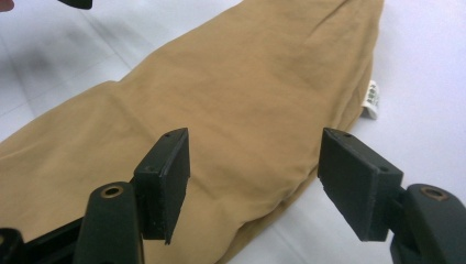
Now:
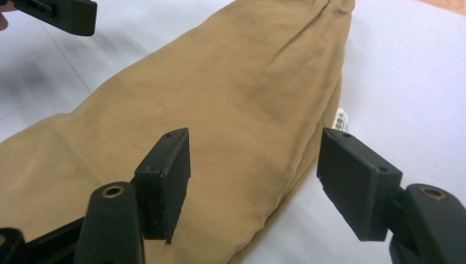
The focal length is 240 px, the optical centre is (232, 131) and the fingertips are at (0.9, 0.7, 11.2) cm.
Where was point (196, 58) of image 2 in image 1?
[237, 33]
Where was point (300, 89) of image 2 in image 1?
[337, 60]
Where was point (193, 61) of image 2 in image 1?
[235, 35]
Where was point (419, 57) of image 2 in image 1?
[446, 38]
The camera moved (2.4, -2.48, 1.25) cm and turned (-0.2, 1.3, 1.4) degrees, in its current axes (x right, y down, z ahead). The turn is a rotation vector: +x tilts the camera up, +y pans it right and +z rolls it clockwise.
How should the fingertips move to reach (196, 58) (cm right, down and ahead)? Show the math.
Match in image 1: (237, 33)
Lens distortion: small
With the camera's turn undone = (237, 33) rotated by (0.2, -1.3, -1.4) degrees = (229, 32)
Shift in x = 229 - 196 = 33 px
Pixels from centre = 229 - 232 = -3 px
Depth = (focal length * move right - pixels from centre * move ahead) / shift = (240 * 2.4 - (-3) * 1.25) / 33 = (576 - (-3.75)) / 33 = 579.75 / 33 = 17.6 cm
Right of the camera = (x - centre x) * depth / focal length = (196 - 232) * 17.6 / 240 = -2.6 cm
Down from the camera = (y - centre y) * depth / focal length = (58 - 131) * 17.6 / 240 = -5.4 cm
From the fingertips = (right, down, depth) - fingertips = (-2.6, -5.4, 17.6) - (0.9, 0.7, 11.2) = (-3.5, -6.1, 6.4) cm
Is that point where the fingertips would close? no
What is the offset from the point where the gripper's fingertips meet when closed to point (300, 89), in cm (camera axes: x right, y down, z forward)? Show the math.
Match in image 1: (337, 60)
Lens distortion: small
With the camera's turn undone = (337, 60) rotated by (0.2, -1.3, -1.4) degrees = (329, 57)
Shift in y = 57 - 89 = -32 px
Pixels from centre = 57 - 131 = -74 px
Depth = (focal length * move down - pixels from centre * move ahead) / shift = (240 * (-2.48) - (-74) * 1.25) / (-32) = (-595.2 - (-92.5)) / (-32) = -502.7 / (-32) = 15.7 cm
Right of the camera = (x - centre x) * depth / focal length = (300 - 232) * 15.7 / 240 = 4.4 cm
Down from the camera = (y - centre y) * depth / focal length = (89 - 131) * 15.7 / 240 = -2.7 cm
From the fingertips = (right, down, depth) - fingertips = (4.4, -2.7, 15.7) - (0.9, 0.7, 11.2) = (3.5, -3.4, 4.5) cm
Is that point where the fingertips would close? no
